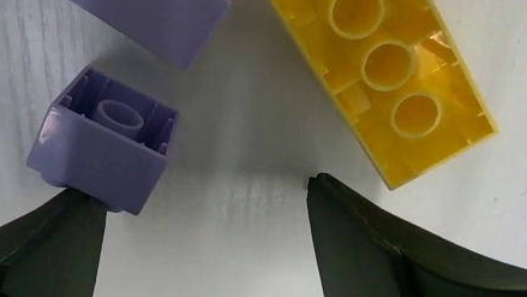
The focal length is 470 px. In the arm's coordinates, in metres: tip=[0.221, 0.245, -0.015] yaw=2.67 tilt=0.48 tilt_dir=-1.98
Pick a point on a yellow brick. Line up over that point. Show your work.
Yellow brick: pixel (359, 13)
Spot straight below the gripper: (206, 181)
Offset right in the picture ≈ 0.038 m
Offset up in the picture ≈ 0.056 m
Picture right, in the arm's axes = (cos(yaw), sin(yaw)) = (cos(2.67), sin(2.67)) = (-0.891, 0.454)
Picture up, in the arm's axes = (-sin(yaw), cos(yaw)) = (-0.454, -0.891)
Move = offset right · picture right + offset up · picture up = 0.038 · (-0.891, 0.454) + 0.056 · (-0.454, -0.891) = (-0.059, -0.033) m
Goal = tip + move = (0.221, 0.245) + (-0.059, -0.033) = (0.162, 0.212) m
Distance to move = √((-0.059)² + (-0.033)²) = 0.068 m
Lined up already (within 0.02 m)? 0.068 ≥ 0.02, so no
